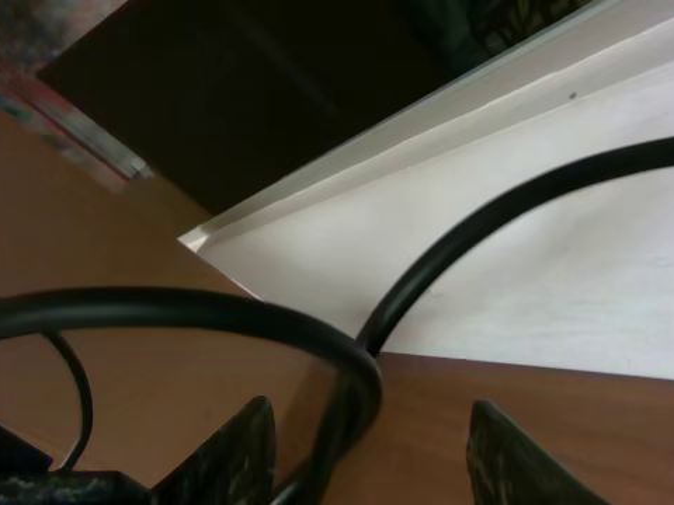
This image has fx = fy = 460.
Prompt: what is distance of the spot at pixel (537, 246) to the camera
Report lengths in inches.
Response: about 15.6in

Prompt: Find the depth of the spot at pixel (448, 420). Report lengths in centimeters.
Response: about 65.3cm

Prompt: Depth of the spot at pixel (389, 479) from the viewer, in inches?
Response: about 26.1in

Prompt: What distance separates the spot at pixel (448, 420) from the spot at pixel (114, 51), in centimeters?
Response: about 87.8cm

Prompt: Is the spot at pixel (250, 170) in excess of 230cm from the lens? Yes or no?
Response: no

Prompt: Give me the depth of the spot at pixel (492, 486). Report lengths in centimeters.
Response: about 7.5cm

